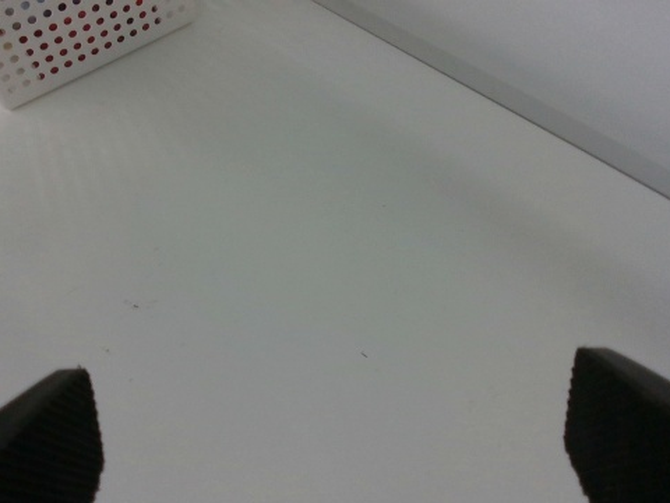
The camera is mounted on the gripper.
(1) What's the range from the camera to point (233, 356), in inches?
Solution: 19.6
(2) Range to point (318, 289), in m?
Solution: 0.530
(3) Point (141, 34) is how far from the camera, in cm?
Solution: 68.8
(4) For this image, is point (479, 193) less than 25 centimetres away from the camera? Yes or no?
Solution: No
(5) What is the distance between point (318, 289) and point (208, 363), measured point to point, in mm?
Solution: 110
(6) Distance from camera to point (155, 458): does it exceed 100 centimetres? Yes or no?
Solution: No
